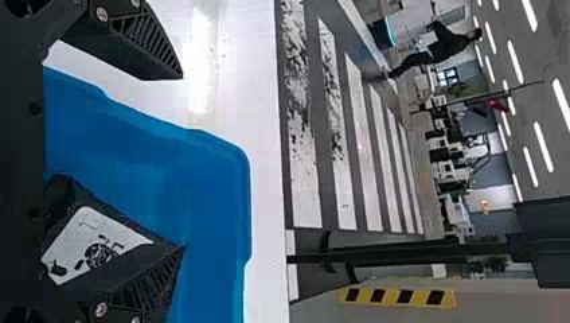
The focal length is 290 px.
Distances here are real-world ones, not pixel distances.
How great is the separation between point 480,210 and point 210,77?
40.892 ft

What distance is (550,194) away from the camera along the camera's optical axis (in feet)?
23.459

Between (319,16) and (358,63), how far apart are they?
4.034 ft

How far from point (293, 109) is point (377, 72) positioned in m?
3.511

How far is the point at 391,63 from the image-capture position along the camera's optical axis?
6.587m

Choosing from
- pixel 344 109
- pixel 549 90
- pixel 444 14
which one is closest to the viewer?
pixel 344 109

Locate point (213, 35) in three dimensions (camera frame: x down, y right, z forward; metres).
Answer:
(-0.190, -0.117, 0.444)

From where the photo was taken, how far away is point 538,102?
20.904 feet

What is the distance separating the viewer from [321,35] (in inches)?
124.32

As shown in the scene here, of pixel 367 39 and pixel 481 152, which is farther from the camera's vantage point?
pixel 481 152

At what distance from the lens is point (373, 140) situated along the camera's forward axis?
3.996 meters

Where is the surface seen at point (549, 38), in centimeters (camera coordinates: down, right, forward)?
(-217.2, 462.5, 517.5)

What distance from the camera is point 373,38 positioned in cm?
550.4

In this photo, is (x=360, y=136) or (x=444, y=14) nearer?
(x=360, y=136)

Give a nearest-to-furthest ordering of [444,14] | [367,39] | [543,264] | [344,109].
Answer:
[543,264] → [344,109] → [367,39] → [444,14]

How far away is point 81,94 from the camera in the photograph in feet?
0.663

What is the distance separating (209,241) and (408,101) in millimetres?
7236

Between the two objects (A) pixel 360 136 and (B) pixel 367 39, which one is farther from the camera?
(B) pixel 367 39

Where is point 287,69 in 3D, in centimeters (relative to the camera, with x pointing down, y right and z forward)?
(-71.6, -2.0, 229.9)

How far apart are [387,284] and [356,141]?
1654 millimetres

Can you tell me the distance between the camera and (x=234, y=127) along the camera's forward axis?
444 millimetres

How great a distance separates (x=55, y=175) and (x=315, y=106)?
2.461 m

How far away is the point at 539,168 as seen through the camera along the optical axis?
24.605 feet
